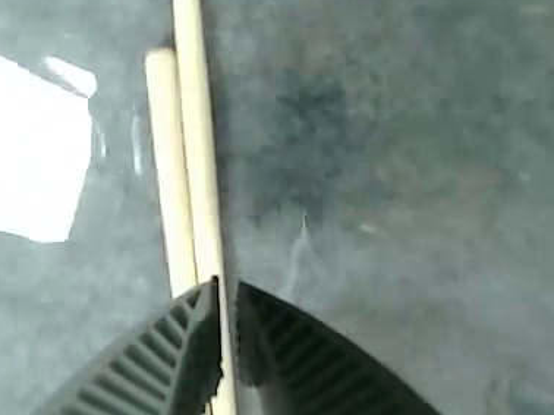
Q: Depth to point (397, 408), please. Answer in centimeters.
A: 9.3 cm from the camera.
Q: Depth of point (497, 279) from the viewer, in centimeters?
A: It's about 15.2 cm away.
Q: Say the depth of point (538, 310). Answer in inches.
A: About 6.1 in from the camera.
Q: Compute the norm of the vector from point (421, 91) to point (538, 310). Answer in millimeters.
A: 62 mm
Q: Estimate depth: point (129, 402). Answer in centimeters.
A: Approximately 9.4 cm.
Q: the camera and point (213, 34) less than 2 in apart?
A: no
